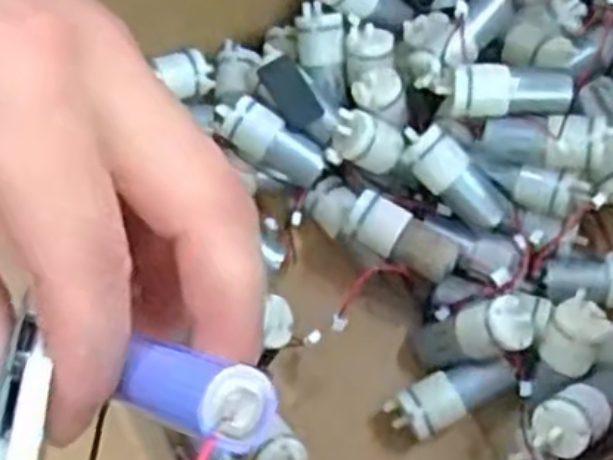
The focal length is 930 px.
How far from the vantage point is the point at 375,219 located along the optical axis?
488mm

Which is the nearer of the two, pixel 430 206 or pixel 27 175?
pixel 27 175

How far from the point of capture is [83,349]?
0.16 meters

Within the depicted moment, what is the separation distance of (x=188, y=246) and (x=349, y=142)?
33.7 centimetres

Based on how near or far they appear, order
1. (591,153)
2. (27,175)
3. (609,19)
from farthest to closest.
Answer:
(609,19) > (591,153) > (27,175)

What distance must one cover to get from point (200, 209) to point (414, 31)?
38.7 cm

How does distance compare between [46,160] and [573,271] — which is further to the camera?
[573,271]

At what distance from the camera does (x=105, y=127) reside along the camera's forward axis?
0.17 m

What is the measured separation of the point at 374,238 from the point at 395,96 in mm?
81

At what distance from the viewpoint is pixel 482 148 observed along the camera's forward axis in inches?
19.43

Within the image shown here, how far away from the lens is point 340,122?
49.8 cm

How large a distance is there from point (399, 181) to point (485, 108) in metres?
0.07

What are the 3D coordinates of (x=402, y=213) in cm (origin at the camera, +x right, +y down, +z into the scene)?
(5.0, -0.8, 48.6)

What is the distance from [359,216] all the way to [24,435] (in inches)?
13.51

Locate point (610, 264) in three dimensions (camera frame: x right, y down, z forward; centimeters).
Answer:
(15.9, 1.8, 49.7)

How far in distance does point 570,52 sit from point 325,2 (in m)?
0.14

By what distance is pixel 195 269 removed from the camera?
0.563ft

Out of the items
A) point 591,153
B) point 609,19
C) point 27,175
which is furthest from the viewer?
point 609,19

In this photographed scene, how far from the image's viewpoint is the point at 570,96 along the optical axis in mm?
483

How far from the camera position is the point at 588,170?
0.48m

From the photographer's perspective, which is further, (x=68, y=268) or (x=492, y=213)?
(x=492, y=213)

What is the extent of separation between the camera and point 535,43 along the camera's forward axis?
51.3 centimetres

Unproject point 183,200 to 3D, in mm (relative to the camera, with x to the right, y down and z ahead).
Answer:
(-22, -5, 168)
